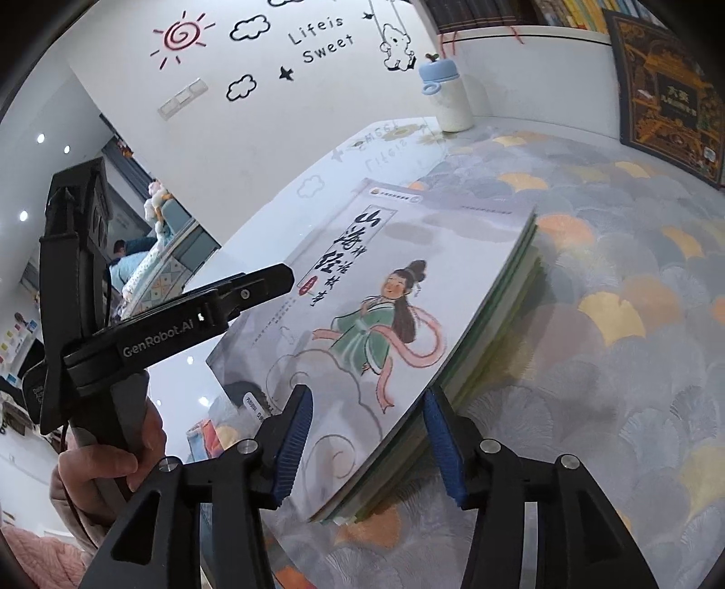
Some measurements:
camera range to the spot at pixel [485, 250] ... 15.2 cm
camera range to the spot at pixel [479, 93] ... 35.6 cm
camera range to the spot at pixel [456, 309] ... 14.0 cm
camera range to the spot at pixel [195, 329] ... 10.1 cm
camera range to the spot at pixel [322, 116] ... 123.8 cm
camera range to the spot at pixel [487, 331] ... 14.6 cm
